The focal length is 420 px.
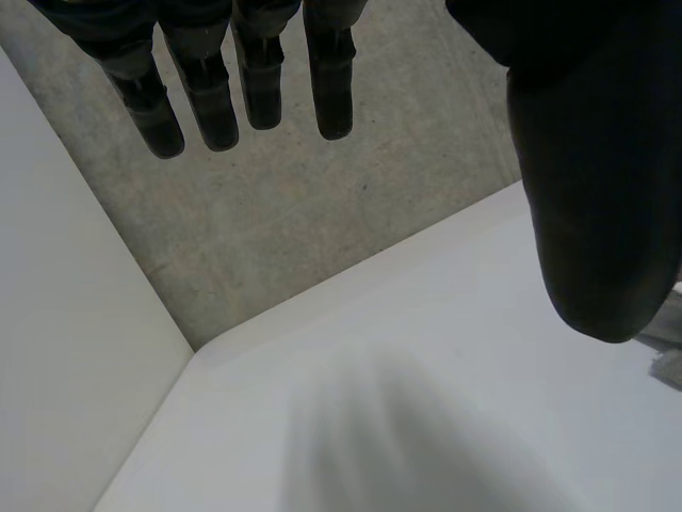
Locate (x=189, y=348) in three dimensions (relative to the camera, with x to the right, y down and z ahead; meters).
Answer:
(-0.235, 0.137, 0.643)

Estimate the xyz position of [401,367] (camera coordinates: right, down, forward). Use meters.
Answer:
(0.044, 0.081, 0.312)

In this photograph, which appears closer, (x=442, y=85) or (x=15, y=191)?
(x=15, y=191)

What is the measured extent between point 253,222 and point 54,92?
32.5 cm

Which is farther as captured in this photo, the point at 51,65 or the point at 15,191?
the point at 51,65

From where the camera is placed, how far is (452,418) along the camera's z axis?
237 millimetres

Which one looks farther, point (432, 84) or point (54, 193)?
point (432, 84)

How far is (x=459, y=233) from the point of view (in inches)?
21.57

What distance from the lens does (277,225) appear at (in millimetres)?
640

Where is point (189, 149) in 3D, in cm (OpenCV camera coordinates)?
(-22.3, -16.0, 60.8)

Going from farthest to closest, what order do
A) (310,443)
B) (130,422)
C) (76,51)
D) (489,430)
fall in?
1. (76,51)
2. (130,422)
3. (310,443)
4. (489,430)

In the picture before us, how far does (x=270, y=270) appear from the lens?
0.653 metres

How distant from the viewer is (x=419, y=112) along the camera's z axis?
62.0cm

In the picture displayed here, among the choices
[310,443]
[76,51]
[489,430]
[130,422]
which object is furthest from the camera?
[76,51]

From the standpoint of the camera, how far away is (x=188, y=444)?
0.367 metres

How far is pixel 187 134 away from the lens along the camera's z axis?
1.978 feet

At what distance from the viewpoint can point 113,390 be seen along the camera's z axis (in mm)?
438

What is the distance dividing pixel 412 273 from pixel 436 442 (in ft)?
0.911

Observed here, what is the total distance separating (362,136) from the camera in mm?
621

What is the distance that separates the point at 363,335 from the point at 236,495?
176 millimetres

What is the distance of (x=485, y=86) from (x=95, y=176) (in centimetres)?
59.0

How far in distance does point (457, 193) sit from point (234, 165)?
34.1 centimetres

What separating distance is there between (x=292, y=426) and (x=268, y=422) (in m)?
0.031
